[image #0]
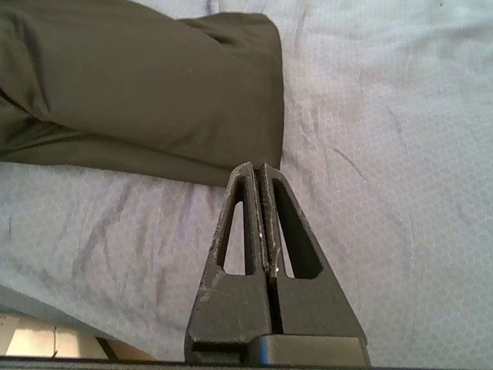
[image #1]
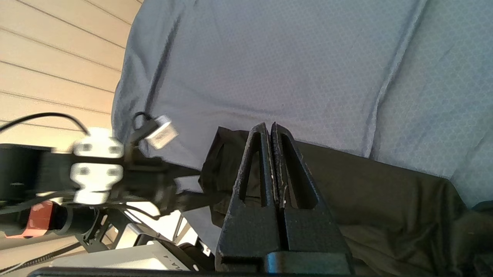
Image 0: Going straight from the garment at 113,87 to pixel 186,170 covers 3.5 inches.
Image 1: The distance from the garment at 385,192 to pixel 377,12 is 10.0 inches.
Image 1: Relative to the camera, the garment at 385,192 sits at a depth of 12.0 inches.
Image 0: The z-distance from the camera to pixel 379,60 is 13.6 inches.
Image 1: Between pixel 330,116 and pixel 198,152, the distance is 10.2 inches.
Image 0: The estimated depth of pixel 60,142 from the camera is 10.3 inches.
